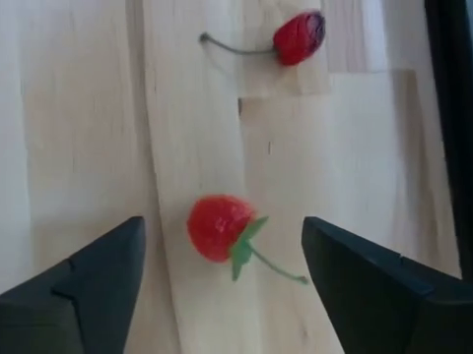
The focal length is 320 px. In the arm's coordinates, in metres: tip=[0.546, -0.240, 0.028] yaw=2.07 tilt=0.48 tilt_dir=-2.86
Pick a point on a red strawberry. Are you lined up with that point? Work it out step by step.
Red strawberry: pixel (219, 228)
Where the gripper would land: (231, 228)
Error right in the picture ≈ -0.005 m
Error up in the picture ≈ -0.001 m
Picture right, in the arm's axes = (cos(yaw), sin(yaw)) = (cos(2.07), sin(2.07)) = (-0.479, 0.878)
Picture up, in the arm's axes = (-sin(yaw), cos(yaw)) = (-0.878, -0.479)
Move = error right × picture right + error up × picture up = -0.005 × (-0.479, 0.878) + (-0.001) × (-0.878, -0.479) = (0.003, -0.004) m
Goal = tip + move = (0.546, -0.240) + (0.003, -0.004) = (0.549, -0.244) m
Length of the move = √(0.003² + (-0.004)²) = 0.005 m
Lined up (within 0.02 m)? 0.005 < 0.02, so yes
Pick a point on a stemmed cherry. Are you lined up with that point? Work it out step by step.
Stemmed cherry: pixel (298, 36)
Where the gripper would land: (231, 228)
Error right in the picture ≈ 0.027 m
Error up in the picture ≈ 0.075 m
Picture right, in the arm's axes = (cos(yaw), sin(yaw)) = (cos(2.07), sin(2.07)) = (-0.479, 0.878)
Picture up, in the arm's axes = (-sin(yaw), cos(yaw)) = (-0.878, -0.479)
Move = error right × picture right + error up × picture up = 0.027 × (-0.479, 0.878) + 0.075 × (-0.878, -0.479) = (-0.079, -0.012) m
Goal = tip + move = (0.546, -0.240) + (-0.079, -0.012) = (0.467, -0.252) m
Length of the move = √((-0.079)² + (-0.012)²) = 0.080 m
Lined up (within 0.02 m)? 0.080 ≥ 0.02, so no
